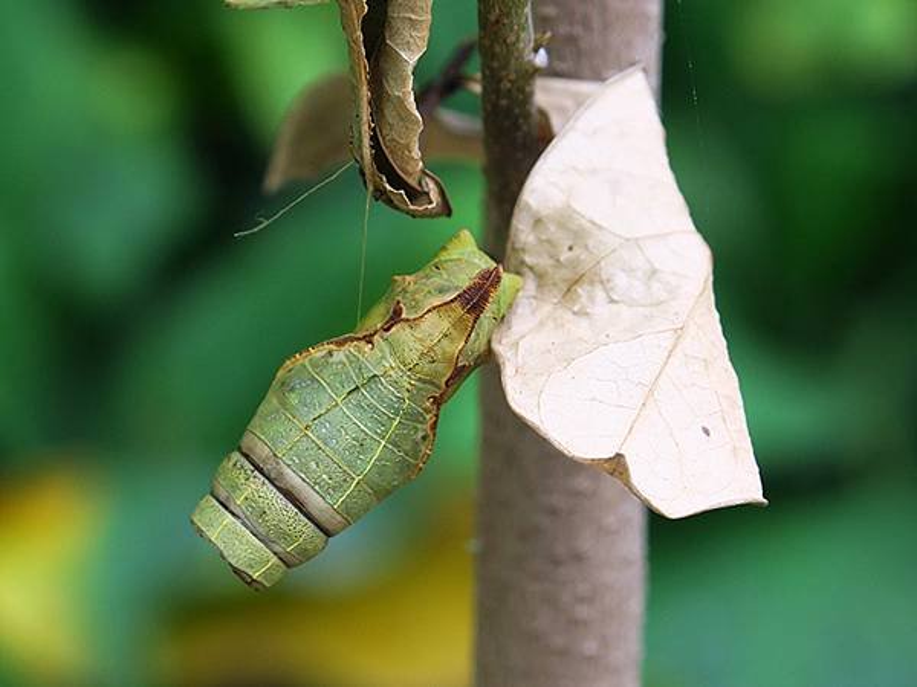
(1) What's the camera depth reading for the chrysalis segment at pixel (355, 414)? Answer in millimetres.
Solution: ~152 millimeters
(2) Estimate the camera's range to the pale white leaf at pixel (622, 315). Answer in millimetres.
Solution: ~154 millimeters
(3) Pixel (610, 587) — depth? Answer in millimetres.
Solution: ~174 millimeters
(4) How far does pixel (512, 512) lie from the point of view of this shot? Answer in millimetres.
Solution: ~174 millimeters
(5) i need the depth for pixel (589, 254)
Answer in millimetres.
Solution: ~157 millimeters
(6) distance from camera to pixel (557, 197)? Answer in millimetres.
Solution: ~156 millimeters
